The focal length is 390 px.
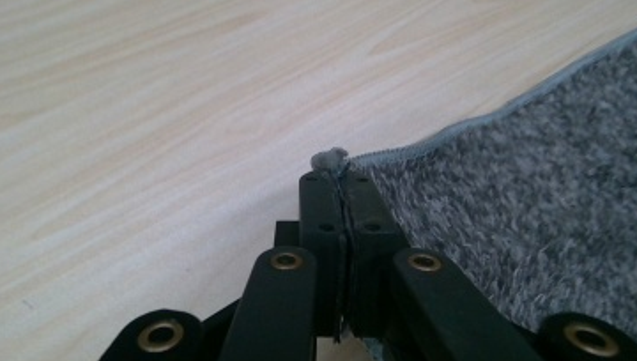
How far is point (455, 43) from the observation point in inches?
8.23

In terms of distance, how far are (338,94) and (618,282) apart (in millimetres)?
138

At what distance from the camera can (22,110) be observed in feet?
0.592

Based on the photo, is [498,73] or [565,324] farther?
[498,73]

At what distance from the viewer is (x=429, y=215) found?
6.52 inches

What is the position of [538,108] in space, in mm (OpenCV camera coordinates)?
(108, -35, 193)

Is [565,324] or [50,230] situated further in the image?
[50,230]

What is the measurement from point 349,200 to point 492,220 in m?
0.094

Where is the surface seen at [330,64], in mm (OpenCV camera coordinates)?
(6, -60, 199)

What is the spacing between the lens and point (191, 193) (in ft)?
0.544

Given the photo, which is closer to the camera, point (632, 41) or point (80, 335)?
point (80, 335)

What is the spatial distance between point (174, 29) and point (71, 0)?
66 millimetres

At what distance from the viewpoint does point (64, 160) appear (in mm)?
170

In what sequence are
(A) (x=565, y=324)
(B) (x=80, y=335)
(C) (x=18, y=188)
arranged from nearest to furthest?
1. (A) (x=565, y=324)
2. (B) (x=80, y=335)
3. (C) (x=18, y=188)

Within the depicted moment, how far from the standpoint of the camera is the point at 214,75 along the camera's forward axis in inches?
7.63

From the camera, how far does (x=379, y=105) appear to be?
19.0 cm

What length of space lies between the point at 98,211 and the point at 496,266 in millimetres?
165

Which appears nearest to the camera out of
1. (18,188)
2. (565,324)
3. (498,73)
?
(565,324)

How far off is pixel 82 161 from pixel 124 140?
0.021 m

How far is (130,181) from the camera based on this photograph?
0.548ft

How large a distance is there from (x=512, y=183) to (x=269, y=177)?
0.107 meters

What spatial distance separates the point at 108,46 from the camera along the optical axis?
0.654 ft

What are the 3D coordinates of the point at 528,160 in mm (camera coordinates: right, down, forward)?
(95, -9, 178)
